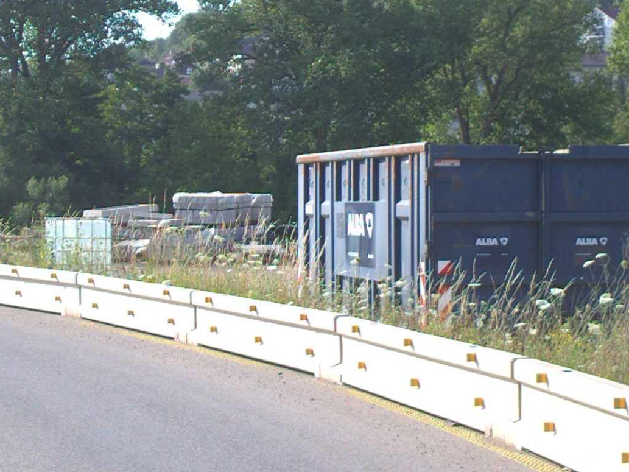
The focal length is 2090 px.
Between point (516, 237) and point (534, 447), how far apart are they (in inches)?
394

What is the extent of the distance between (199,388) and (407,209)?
25.6 ft

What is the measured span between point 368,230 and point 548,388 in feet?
43.4

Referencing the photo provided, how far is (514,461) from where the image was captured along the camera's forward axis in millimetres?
11725

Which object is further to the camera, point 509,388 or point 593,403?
point 509,388

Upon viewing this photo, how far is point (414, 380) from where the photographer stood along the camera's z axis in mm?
14722

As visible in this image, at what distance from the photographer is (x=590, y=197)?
22.0 meters

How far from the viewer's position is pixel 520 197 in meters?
21.8

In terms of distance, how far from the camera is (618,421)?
1067 centimetres

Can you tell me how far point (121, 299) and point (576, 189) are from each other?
507 centimetres

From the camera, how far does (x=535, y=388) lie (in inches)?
479

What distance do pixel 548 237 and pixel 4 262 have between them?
7893 millimetres

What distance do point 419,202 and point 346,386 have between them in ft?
23.3

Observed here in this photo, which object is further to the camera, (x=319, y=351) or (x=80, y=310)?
(x=80, y=310)

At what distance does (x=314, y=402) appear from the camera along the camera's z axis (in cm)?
1480

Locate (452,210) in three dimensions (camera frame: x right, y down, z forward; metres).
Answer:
(1.42, -0.26, 21.69)

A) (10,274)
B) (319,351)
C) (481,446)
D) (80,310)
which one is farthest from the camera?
(10,274)

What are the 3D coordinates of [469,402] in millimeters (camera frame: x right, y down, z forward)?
(992, 1062, 13479)

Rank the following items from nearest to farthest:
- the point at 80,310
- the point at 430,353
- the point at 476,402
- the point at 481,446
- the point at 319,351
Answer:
the point at 481,446 < the point at 476,402 < the point at 430,353 < the point at 319,351 < the point at 80,310

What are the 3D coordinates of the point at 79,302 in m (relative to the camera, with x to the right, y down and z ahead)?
(-2.73, 0.76, 24.12)

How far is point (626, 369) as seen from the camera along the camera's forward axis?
41.1 ft

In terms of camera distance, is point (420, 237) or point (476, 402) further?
point (420, 237)

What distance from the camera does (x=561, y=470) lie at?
446 inches
